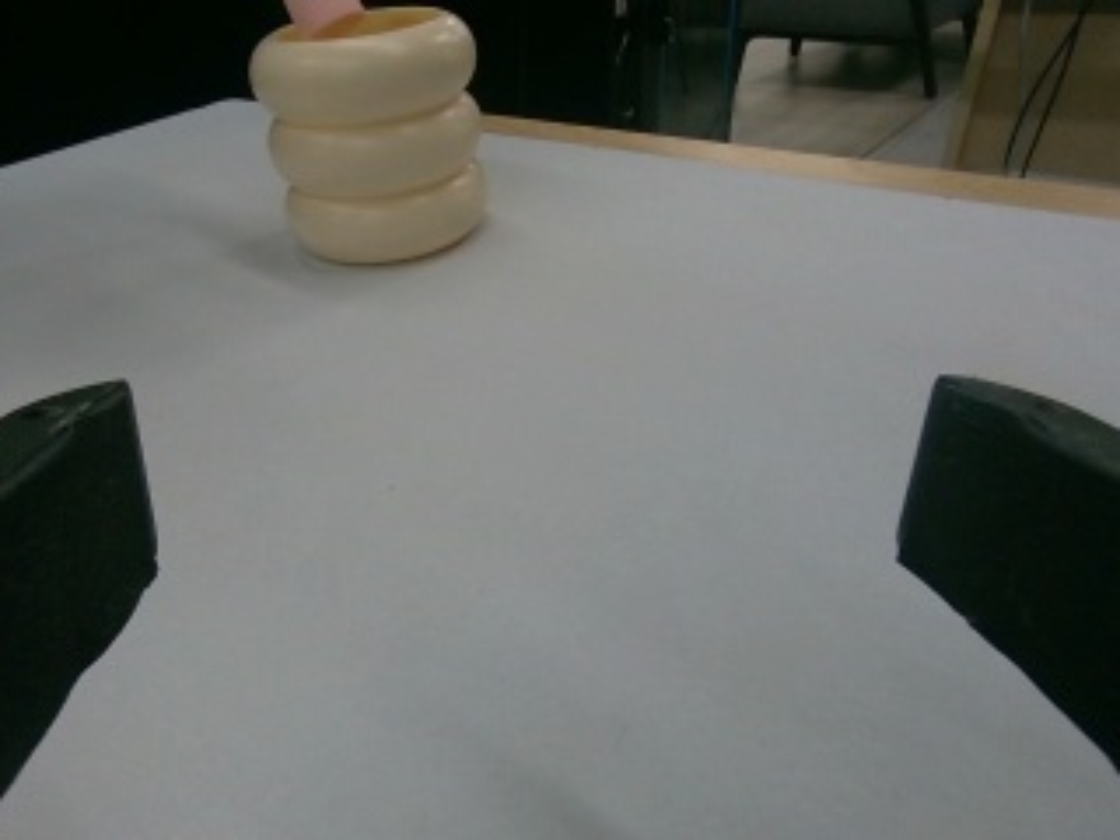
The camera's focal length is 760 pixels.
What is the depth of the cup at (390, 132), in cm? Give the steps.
Real span: about 9.4 cm
Endpoints: (272, 141), (478, 126)
Span in the image = sqrt((478 - 272)^2 + (141 - 126)^2) = 207 px
Distance = focal length * real span / span in the image = 760 * 9.4 / 207 = 34.5 cm
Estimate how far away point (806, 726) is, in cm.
15.4
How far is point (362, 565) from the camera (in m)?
0.206
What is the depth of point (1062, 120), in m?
1.213
